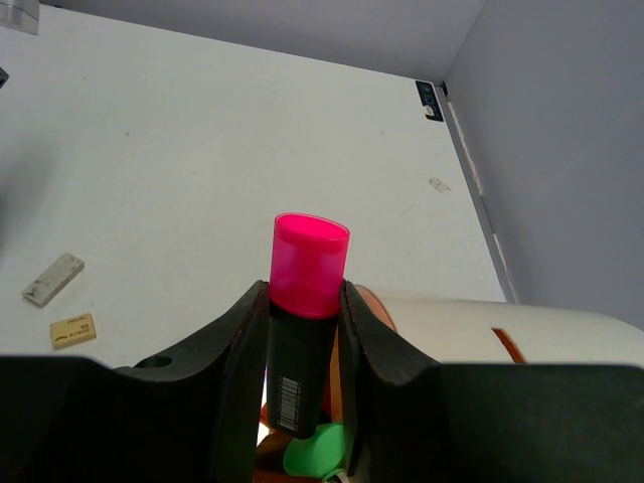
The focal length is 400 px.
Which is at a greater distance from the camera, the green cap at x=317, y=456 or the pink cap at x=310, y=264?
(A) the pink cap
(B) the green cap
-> (B) the green cap
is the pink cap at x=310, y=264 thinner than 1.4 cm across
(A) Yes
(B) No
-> (B) No
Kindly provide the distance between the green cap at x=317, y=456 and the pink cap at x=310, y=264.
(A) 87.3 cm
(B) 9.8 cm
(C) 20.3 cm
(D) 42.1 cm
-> (B) 9.8 cm
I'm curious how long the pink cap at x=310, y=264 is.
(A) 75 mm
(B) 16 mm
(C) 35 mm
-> (C) 35 mm
